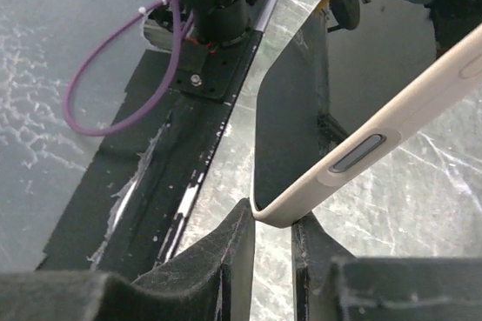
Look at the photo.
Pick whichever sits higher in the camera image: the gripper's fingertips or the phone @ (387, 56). The phone @ (387, 56) is higher in the camera image.
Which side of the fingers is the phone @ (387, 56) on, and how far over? 2.9 cm to the right, more or less.
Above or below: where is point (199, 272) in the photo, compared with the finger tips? In the photo, point (199, 272) is below the finger tips.
